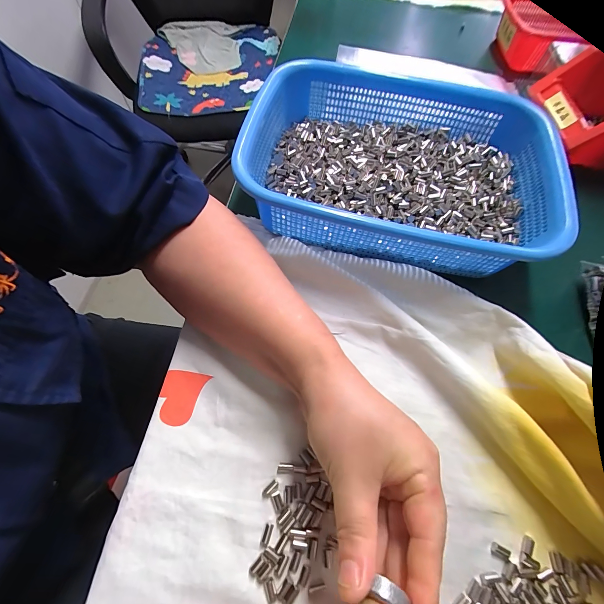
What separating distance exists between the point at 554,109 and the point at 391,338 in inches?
14.21

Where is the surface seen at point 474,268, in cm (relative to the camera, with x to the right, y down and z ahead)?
(15.6, -3.1, 27.4)

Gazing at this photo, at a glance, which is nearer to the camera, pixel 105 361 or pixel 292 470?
pixel 292 470

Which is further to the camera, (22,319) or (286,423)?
(286,423)

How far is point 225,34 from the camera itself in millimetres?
1044

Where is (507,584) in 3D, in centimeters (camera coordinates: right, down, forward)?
(13.5, 18.6, 19.9)

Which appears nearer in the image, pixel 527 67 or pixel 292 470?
pixel 292 470

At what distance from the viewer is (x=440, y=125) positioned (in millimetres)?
344

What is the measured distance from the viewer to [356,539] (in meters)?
0.15

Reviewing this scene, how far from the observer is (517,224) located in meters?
0.29

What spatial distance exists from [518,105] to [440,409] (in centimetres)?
31.2

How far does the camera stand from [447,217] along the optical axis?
29.4cm

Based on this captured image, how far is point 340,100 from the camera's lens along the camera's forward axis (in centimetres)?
34.5

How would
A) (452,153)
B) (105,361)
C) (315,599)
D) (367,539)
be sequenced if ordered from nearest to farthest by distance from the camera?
1. (367,539)
2. (315,599)
3. (452,153)
4. (105,361)

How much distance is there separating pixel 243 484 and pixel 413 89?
0.41 metres

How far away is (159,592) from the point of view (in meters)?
0.19

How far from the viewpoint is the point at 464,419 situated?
24.1 centimetres

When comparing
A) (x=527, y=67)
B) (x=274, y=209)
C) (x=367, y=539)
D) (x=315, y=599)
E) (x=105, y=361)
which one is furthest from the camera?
(x=527, y=67)

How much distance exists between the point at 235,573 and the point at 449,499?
155 mm

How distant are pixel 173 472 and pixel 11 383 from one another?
0.380 feet

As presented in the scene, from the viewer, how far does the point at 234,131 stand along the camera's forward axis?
90.2 cm

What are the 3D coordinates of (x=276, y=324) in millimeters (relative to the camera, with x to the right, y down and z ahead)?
(-17, 15, 201)

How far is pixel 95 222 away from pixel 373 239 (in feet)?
0.67
